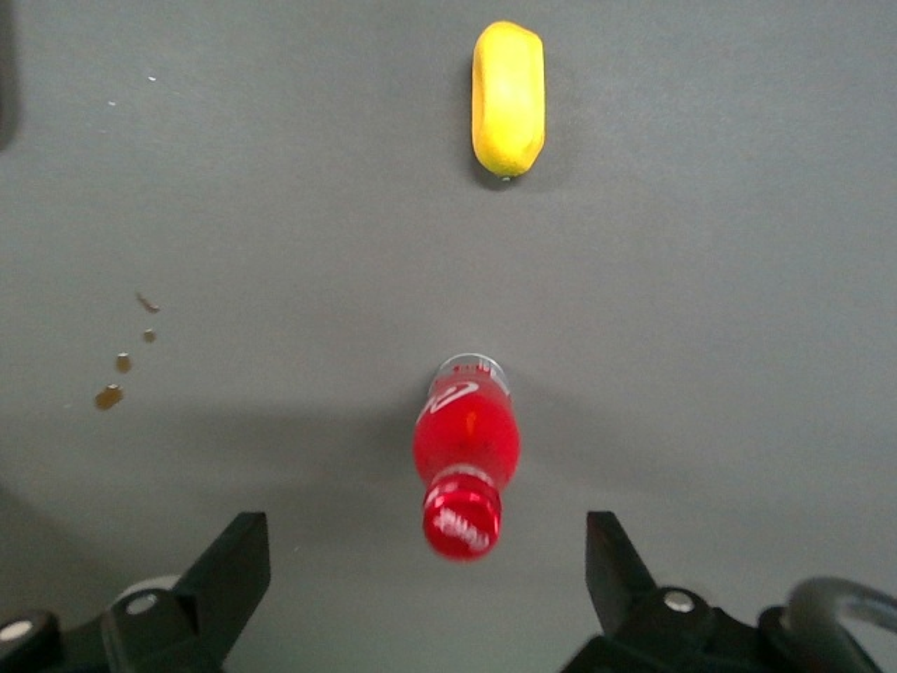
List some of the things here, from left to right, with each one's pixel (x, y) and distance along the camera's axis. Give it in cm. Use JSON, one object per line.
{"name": "red plastic bottle", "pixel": [467, 446], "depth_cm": 21.4}
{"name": "yellow toy fruit", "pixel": [508, 66], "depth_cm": 29.5}

